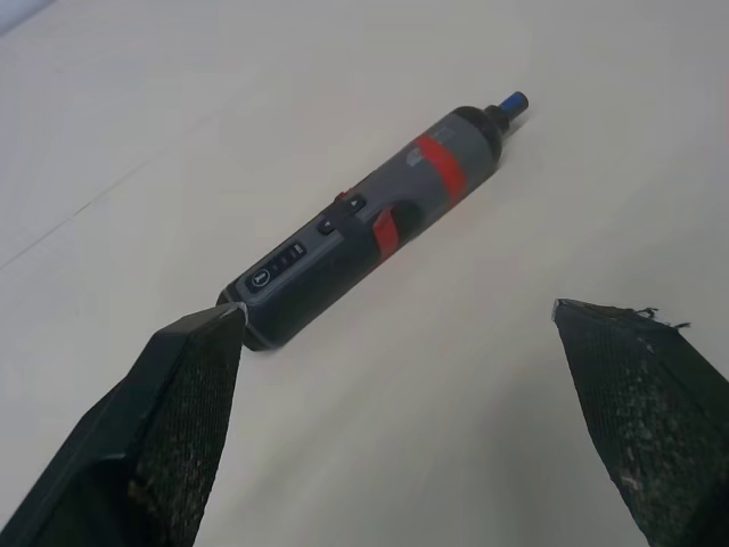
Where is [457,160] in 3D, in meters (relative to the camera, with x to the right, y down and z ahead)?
(0.044, -0.054, 0.210)

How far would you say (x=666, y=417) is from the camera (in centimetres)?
6.5

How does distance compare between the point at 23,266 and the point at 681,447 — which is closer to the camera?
the point at 681,447

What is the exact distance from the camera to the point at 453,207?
22.6 cm

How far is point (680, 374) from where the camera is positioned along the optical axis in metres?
0.064

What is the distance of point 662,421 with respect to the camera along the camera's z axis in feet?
0.215

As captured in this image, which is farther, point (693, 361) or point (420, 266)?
point (420, 266)

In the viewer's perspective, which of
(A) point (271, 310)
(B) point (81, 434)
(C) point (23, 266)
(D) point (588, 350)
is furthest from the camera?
(C) point (23, 266)

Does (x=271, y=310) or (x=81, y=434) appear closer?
(x=81, y=434)

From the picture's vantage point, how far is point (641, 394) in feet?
0.230

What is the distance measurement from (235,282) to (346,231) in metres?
0.055

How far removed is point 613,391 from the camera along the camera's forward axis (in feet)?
0.255

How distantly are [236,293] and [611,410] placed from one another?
0.515ft

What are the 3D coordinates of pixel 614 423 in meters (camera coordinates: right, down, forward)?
(0.044, 0.025, 0.077)

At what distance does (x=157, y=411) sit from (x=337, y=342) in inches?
5.73

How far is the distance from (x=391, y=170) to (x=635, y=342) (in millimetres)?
157

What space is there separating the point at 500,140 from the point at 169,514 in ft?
0.675

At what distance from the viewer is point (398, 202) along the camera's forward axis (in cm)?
20.4

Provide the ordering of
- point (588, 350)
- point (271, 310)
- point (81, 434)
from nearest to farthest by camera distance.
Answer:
point (81, 434), point (588, 350), point (271, 310)

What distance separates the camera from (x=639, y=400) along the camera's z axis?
0.232ft

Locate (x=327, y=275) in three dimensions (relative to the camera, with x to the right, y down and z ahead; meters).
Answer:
(-0.015, -0.001, 0.198)

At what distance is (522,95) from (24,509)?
0.812 feet

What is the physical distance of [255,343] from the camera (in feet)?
0.660
